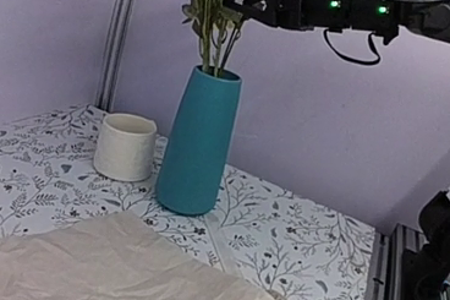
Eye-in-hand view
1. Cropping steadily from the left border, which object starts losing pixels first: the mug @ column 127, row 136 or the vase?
the mug
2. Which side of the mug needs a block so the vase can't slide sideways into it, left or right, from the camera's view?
right
